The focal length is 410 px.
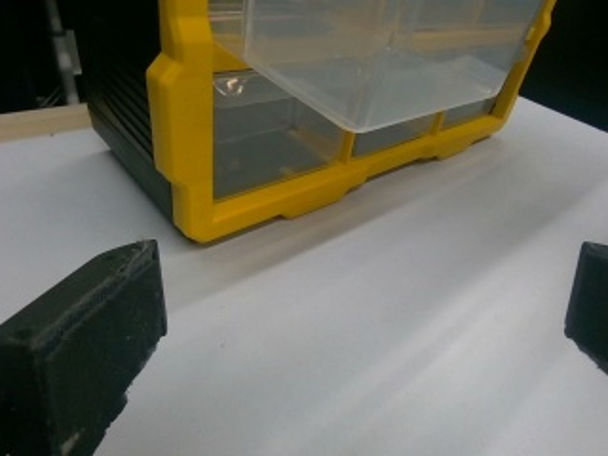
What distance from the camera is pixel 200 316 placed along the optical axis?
22.3cm

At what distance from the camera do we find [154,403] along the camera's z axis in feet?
0.603

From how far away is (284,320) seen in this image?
0.746 feet

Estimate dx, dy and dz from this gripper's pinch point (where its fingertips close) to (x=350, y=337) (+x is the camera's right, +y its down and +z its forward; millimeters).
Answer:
(9, 52, 110)

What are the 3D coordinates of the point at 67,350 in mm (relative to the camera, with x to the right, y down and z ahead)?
(-35, 18, 63)

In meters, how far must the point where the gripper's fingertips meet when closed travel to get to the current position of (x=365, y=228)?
0.188

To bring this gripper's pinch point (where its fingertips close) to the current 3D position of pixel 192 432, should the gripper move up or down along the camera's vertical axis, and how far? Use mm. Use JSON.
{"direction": "down", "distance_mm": 79}

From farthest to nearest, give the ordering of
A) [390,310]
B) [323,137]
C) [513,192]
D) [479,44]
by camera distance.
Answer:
[513,192]
[323,137]
[390,310]
[479,44]

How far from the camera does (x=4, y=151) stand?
316mm

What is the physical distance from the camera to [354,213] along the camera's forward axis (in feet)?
1.024

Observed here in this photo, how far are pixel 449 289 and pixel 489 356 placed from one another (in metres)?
0.050

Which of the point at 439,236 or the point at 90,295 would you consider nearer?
the point at 90,295

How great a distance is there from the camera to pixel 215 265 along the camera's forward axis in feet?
0.830

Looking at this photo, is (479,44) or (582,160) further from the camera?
(582,160)

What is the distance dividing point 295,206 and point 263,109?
7.2 cm

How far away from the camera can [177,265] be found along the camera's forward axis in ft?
0.818

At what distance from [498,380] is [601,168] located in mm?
346

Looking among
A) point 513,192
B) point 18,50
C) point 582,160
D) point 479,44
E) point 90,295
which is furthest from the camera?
point 18,50

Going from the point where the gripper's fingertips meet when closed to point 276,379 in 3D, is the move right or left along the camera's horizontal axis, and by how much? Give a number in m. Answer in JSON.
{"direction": "left", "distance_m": 0.030}

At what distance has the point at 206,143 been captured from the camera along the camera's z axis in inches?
8.49

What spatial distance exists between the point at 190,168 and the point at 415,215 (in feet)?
0.587

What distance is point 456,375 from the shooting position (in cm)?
21.2

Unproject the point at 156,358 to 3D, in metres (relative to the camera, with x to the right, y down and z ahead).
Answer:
(-0.070, 0.062, 0.201)

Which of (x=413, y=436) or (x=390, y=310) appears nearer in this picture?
(x=413, y=436)

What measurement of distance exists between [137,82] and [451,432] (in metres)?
0.240

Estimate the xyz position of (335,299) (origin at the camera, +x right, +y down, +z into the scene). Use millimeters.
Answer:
(19, 42, 244)

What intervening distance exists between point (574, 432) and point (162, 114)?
252mm
